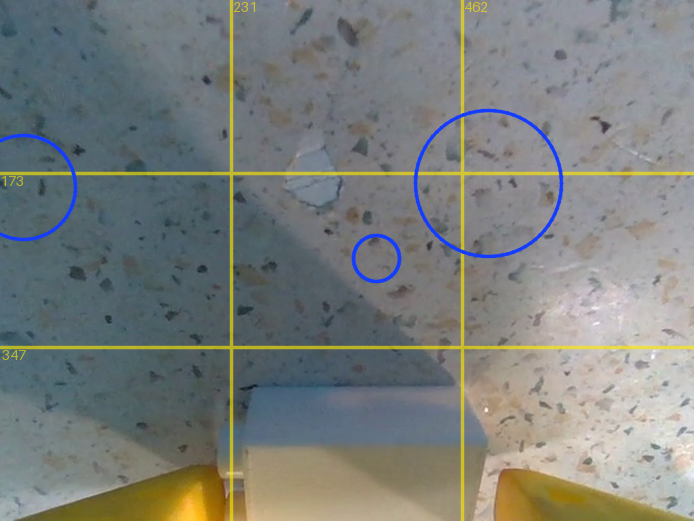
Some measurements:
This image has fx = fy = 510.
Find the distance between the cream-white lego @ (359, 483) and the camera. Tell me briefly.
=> About 82 mm from the camera.
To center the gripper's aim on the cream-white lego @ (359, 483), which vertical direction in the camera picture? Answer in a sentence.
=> Camera frame says up.
